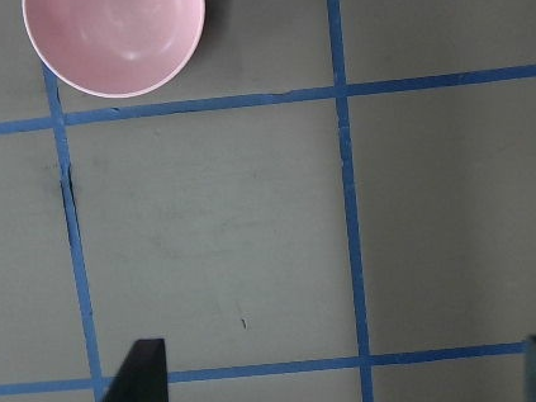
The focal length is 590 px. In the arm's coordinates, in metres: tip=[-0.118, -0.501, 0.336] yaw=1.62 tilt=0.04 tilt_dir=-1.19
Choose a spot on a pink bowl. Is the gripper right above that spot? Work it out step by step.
Pink bowl: pixel (113, 1)
Spot straight below the gripper: (326, 161)
Gap right in the image: about -0.173 m
Gap up in the image: about 0.133 m
Image right, in the arm's axes = (cos(yaw), sin(yaw)) = (cos(1.62), sin(1.62)) = (-0.049, 0.999)
Image up, in the arm's axes = (-sin(yaw), cos(yaw)) = (-0.999, -0.049)
Move = gap right * image right + gap up * image up = -0.173 * (-0.049, 0.999) + 0.133 * (-0.999, -0.049) = (-0.124, -0.179) m
Target = tip + move = (-0.118, -0.501) + (-0.124, -0.179) = (-0.242, -0.680) m
Length of the move = sqrt((-0.124)^2 + (-0.179)^2) = 0.218 m
Lined up (within 0.02 m)? 0.218 >= 0.02, so no
